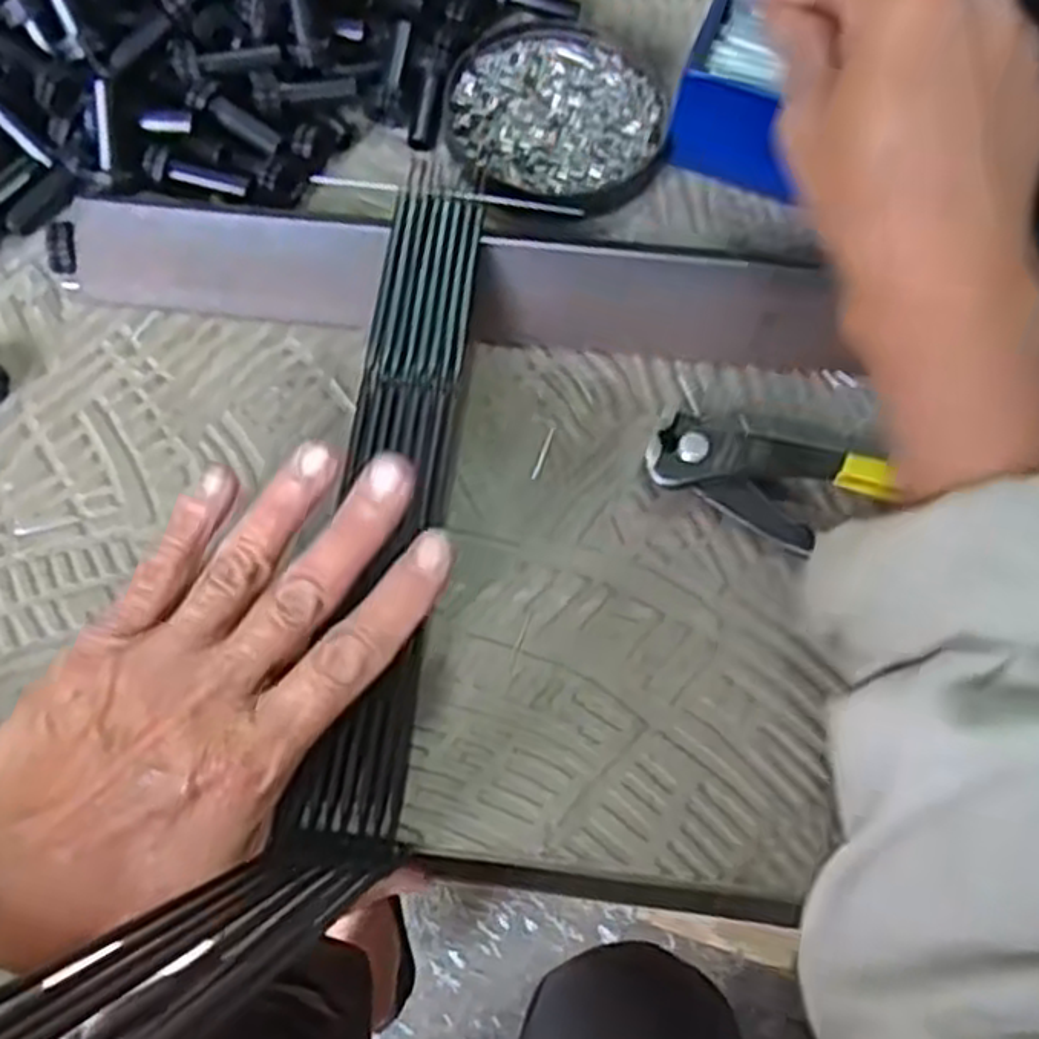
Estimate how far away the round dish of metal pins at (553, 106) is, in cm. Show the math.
Endpoints: (441, 121), (667, 120)
Real span ≈ 8.7 cm
Span in pixels = √((667 − 441)² + (121 − 120)²) = 226 px
Focal length ≈ 1030 px
Distance = focal length × real span / span in pixels = 1030 × 8.7 / 226 = 39.7 cm
